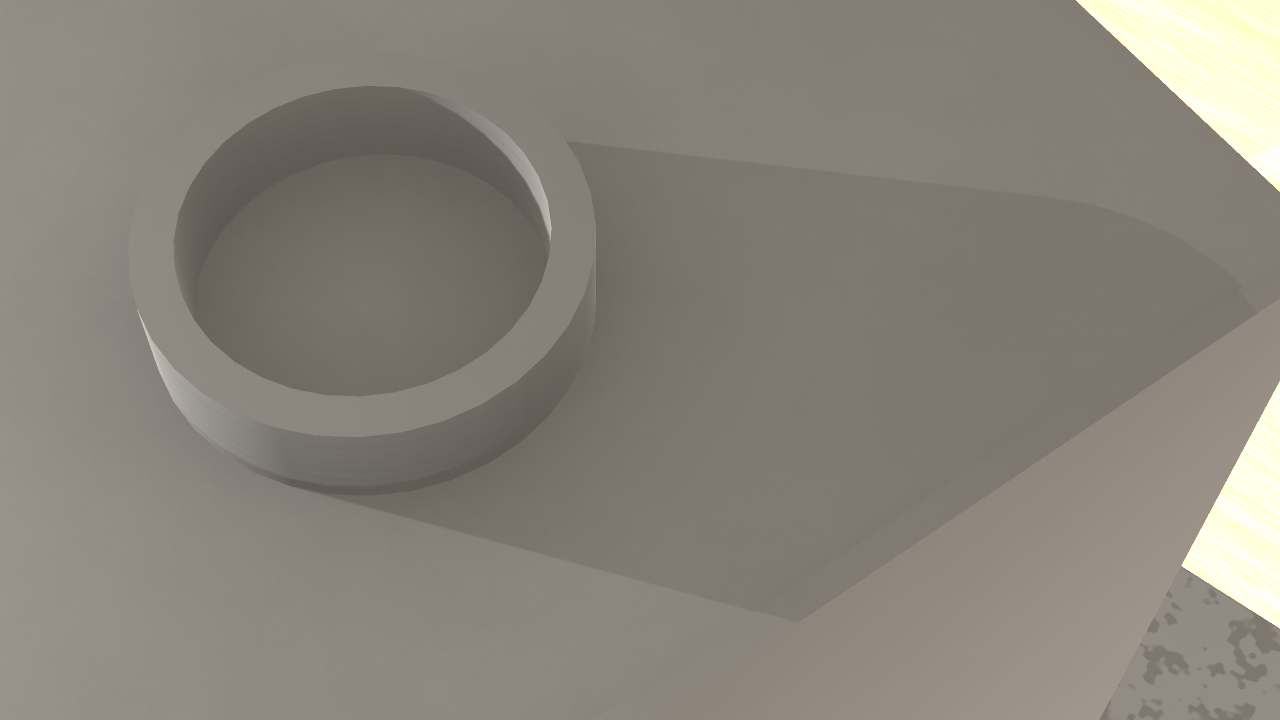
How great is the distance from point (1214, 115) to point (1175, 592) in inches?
39.68

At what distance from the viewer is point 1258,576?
1487mm

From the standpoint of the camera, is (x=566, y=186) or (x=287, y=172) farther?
(x=287, y=172)

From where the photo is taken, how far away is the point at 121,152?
0.465 meters

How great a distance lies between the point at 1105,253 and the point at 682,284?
92mm

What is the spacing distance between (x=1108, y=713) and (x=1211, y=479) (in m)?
0.234

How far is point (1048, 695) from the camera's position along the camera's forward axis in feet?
1.991

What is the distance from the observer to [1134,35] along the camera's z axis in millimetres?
1742

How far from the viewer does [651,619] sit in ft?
1.340

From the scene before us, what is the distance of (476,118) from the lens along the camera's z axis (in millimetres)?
444

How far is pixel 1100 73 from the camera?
1.576 feet

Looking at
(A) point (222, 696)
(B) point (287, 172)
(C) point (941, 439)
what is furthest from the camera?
(B) point (287, 172)

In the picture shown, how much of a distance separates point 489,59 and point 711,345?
0.297 ft

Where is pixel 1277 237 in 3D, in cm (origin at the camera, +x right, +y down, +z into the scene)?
(13.8, -2.7, 45.7)

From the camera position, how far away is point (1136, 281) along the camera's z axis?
1.479 ft

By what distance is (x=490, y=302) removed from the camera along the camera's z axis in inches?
17.56

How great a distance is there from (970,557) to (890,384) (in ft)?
0.142

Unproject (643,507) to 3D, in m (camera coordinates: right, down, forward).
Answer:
(0.001, 0.029, 0.421)

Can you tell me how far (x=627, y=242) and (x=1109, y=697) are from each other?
0.293 m

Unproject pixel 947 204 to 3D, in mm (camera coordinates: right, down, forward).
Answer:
(67, -34, 461)

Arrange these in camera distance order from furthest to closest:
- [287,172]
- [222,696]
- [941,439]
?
[287,172]
[941,439]
[222,696]

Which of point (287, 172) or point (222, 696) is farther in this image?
point (287, 172)
